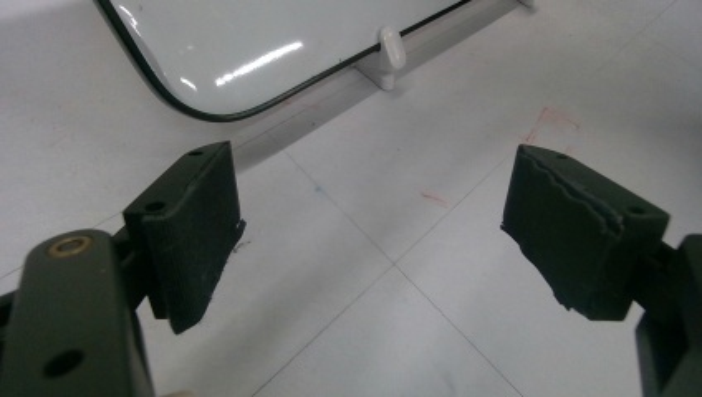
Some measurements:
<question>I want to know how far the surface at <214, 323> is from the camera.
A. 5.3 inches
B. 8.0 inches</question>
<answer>A</answer>
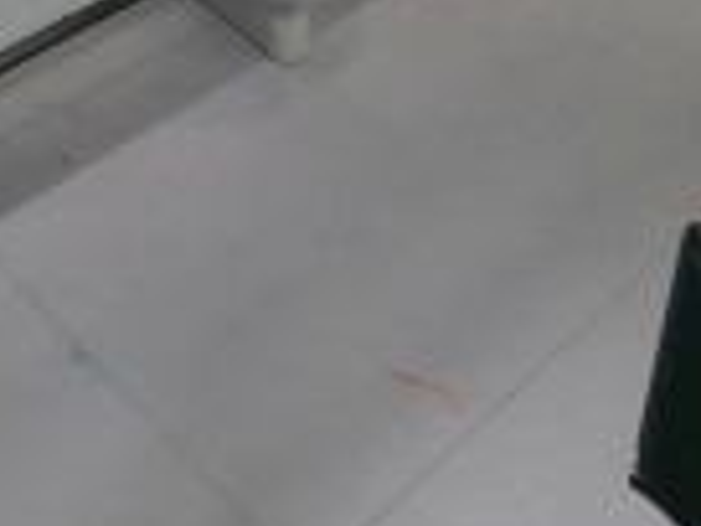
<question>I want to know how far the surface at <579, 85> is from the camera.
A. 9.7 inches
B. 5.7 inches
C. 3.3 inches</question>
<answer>A</answer>
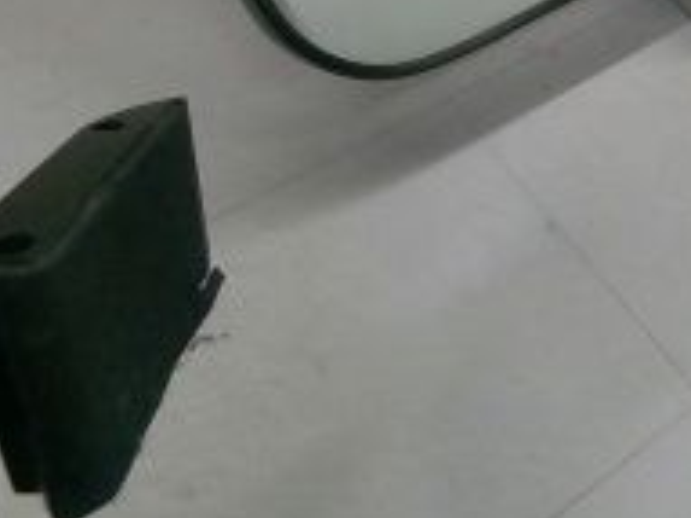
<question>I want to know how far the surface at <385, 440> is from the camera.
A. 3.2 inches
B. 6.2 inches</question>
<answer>B</answer>
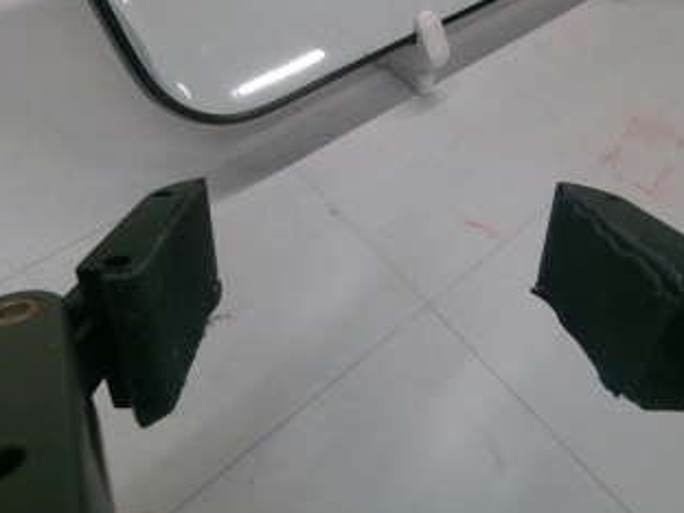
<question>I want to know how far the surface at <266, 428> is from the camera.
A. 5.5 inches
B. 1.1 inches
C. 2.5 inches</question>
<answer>A</answer>
